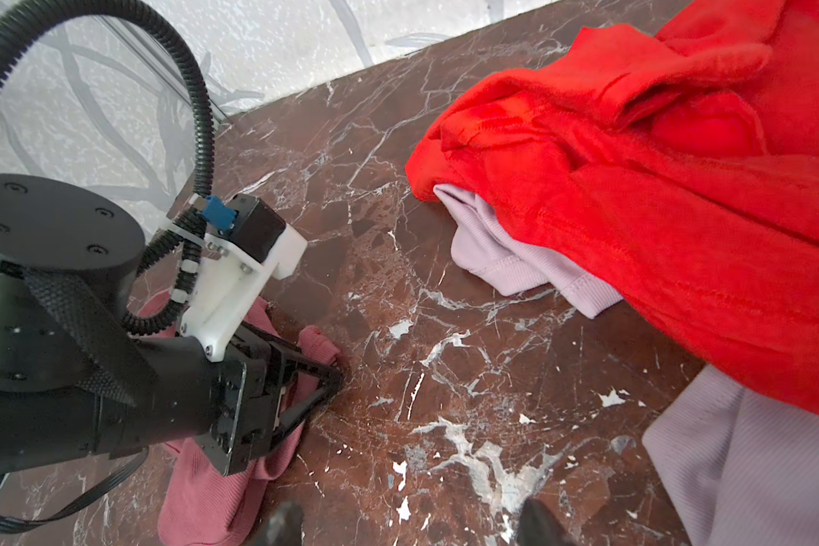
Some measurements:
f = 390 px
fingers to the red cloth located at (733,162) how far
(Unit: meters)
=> around 0.181 m
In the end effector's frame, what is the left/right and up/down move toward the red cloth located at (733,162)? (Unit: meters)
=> 0.136 m right and 0.063 m up
